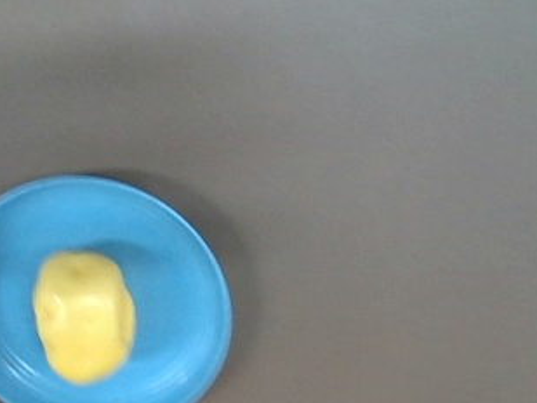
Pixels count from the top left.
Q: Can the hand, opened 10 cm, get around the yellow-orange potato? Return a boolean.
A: true
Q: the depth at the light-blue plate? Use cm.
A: 47.8
